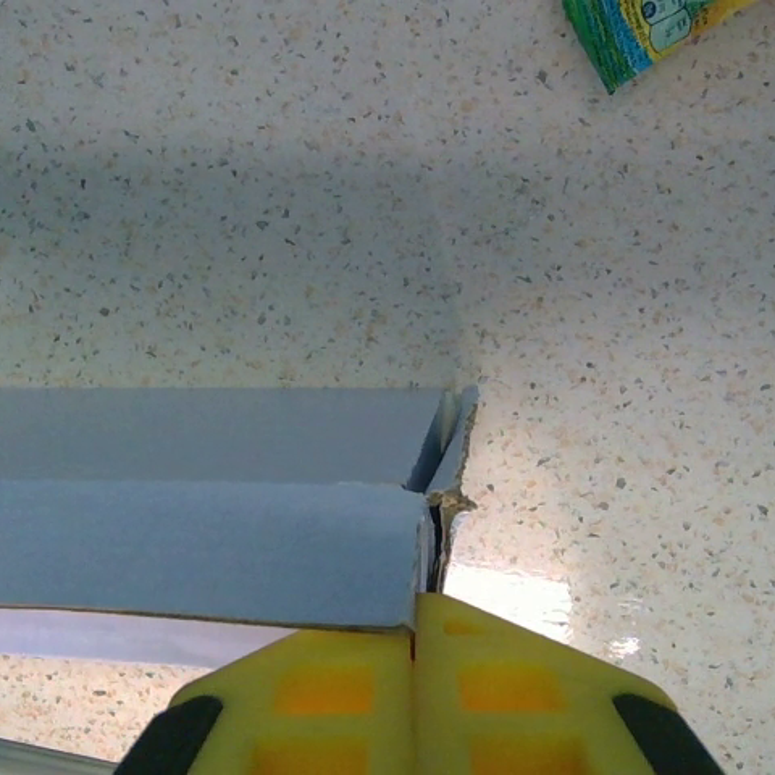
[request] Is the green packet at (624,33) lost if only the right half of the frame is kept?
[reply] no
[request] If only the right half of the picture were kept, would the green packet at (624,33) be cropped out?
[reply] no
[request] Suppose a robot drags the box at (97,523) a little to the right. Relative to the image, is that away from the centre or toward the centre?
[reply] toward the centre
